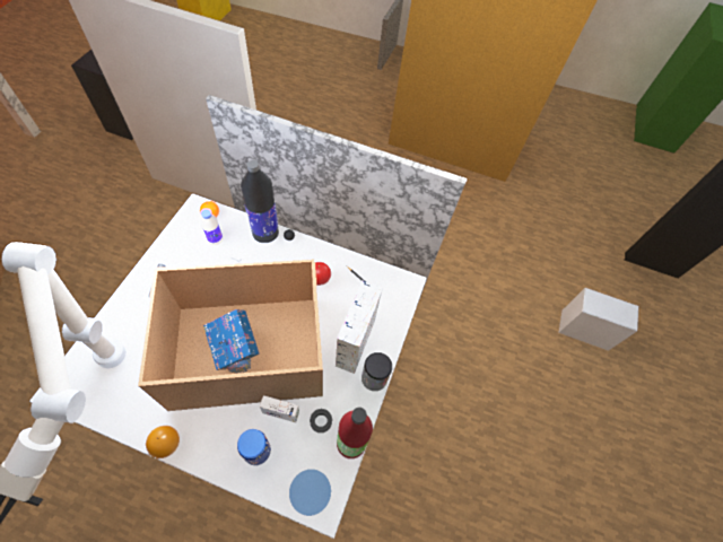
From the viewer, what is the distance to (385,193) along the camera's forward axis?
4.855 feet

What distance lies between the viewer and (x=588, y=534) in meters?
1.902

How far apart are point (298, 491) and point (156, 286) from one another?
608mm

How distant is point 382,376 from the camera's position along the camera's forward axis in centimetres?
112.9

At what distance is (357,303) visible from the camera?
3.691 ft

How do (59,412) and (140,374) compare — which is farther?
(140,374)

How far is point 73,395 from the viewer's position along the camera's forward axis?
81.0 cm

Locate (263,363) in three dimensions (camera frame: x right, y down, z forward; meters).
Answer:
(-0.270, 0.254, 1.234)

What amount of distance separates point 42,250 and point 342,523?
5.162 ft

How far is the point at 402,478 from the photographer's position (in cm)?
196.4

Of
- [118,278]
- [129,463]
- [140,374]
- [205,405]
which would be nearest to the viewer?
[140,374]

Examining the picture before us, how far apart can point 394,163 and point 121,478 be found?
172.1 centimetres

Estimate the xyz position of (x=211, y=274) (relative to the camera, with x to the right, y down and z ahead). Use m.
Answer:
(-0.389, 0.010, 1.160)

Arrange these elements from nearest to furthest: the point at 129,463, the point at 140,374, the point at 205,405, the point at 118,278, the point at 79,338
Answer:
the point at 140,374 < the point at 79,338 < the point at 205,405 < the point at 129,463 < the point at 118,278

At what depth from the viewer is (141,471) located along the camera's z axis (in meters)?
1.903

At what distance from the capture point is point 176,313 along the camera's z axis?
1256 mm

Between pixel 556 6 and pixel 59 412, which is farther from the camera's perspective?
pixel 556 6

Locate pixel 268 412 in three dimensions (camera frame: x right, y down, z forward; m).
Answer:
(-0.238, 0.362, 1.139)

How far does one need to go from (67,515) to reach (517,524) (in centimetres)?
185.7

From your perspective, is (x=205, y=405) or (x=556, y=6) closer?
(x=205, y=405)

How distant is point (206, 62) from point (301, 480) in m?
1.634

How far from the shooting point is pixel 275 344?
1.264 meters

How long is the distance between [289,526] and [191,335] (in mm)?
1059
